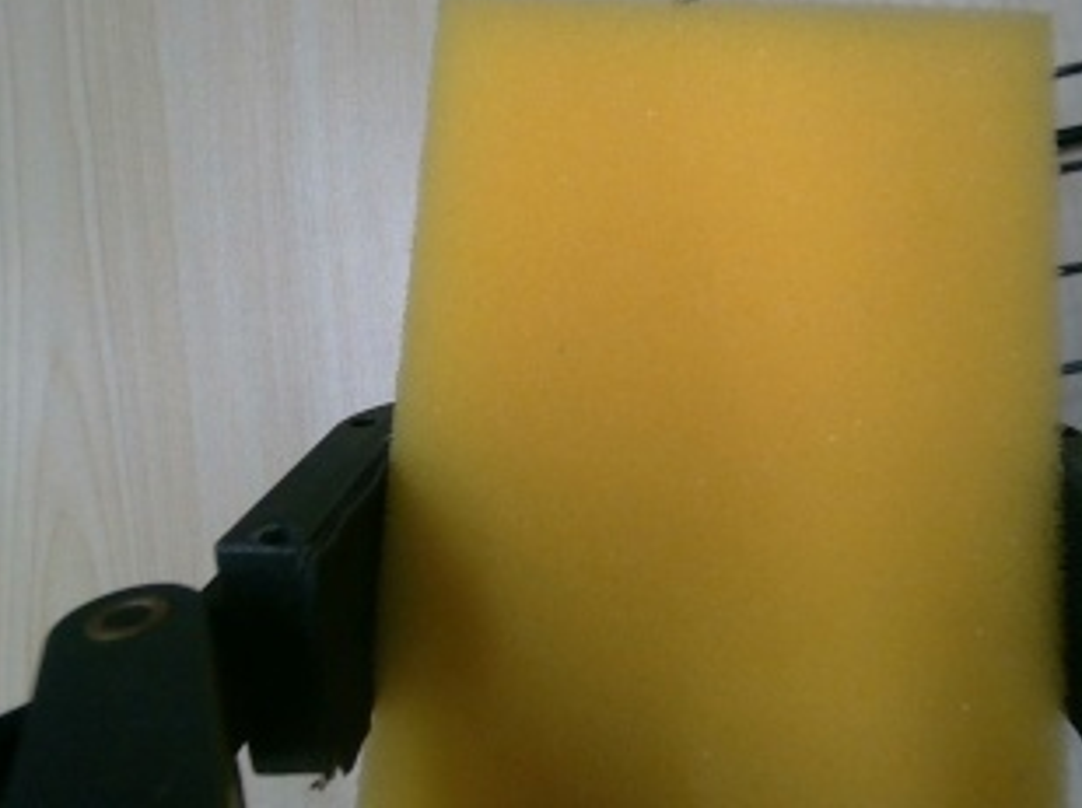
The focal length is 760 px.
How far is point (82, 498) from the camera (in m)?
0.193
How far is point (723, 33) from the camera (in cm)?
7.8
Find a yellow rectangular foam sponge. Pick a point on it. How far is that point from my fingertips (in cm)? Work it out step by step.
Where the fingertips would meet: pixel (682, 432), depth ~ 11.2 cm
Yellow rectangular foam sponge: pixel (719, 571), depth ~ 7.2 cm
Ahead = object depth - fingertip depth = 7.2 - 11.2 = -4.0 cm
Right of the fingertips ~ 0.0 cm
Down from the fingertips ~ 1.1 cm
Total distance = sqrt(ahead**2 + right**2 + down**2) = sqrt((-4.0)**2 + 0.0**2 + 1.1**2) = 4.1 cm
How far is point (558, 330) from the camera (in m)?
0.075
